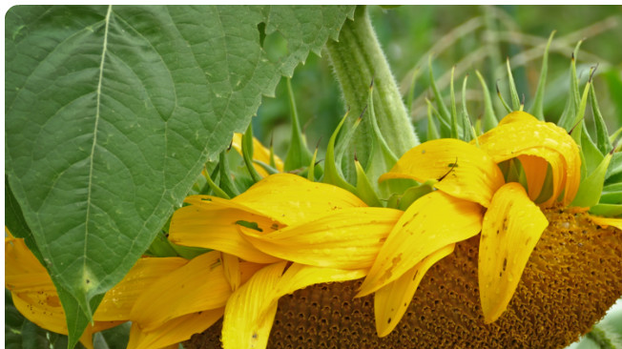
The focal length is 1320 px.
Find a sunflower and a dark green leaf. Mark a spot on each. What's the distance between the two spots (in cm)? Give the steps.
Sunflower: at (442, 265), depth ≈ 56.4 cm
Dark green leaf: at (120, 126), depth ≈ 49.5 cm
Difference across the image ≈ 13.2 cm
Depth difference = 56.4 - 49.5 = 6.9 cm
Total distance = √(difference across the image² + depth difference²) = √(13.2² + 6.9²) = 14.9 cm
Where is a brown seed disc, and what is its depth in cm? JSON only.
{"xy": [440, 321], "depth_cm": 56.4}
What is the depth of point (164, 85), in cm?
50.6
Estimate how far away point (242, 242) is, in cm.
56.2
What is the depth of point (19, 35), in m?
0.501
